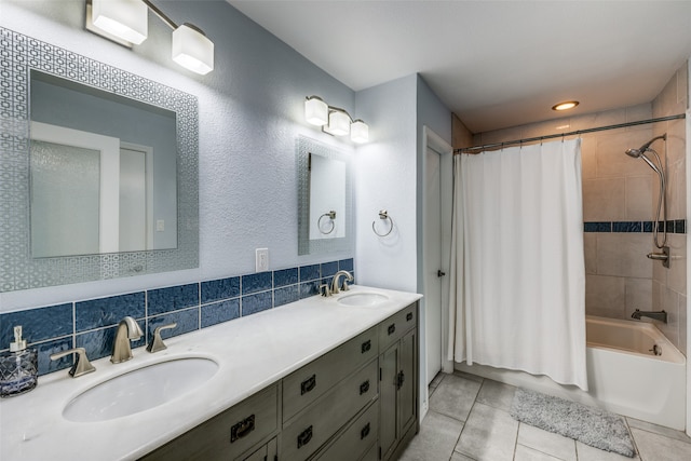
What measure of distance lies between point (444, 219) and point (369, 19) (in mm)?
1767

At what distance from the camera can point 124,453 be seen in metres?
0.59

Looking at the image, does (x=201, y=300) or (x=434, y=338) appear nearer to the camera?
(x=201, y=300)

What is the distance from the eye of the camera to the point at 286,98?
175 centimetres

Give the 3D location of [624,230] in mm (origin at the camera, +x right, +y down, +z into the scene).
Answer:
(2521, 0, 2699)

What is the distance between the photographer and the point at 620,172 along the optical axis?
272cm

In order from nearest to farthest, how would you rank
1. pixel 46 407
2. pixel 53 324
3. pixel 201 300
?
pixel 46 407 → pixel 53 324 → pixel 201 300

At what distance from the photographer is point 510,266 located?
8.09ft

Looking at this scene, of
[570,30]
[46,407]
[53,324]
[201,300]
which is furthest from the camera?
[570,30]

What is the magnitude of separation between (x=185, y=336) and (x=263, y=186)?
31.7 inches

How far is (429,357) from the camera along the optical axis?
2494 mm

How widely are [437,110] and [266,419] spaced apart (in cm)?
243

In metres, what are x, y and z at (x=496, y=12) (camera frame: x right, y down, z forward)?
(0.76, -1.09, 1.50)

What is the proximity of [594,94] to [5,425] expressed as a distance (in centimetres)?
363

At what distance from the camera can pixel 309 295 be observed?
190 cm

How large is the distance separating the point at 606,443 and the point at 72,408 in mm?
2639

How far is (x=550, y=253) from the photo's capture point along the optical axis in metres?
2.29

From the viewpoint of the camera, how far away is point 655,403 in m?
2.01

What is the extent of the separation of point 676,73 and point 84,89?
134 inches

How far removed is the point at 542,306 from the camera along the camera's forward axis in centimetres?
232

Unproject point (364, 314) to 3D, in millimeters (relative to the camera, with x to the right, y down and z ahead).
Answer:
(97, 433, 1538)

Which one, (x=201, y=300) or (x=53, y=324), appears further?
(x=201, y=300)

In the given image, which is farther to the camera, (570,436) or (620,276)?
(620,276)
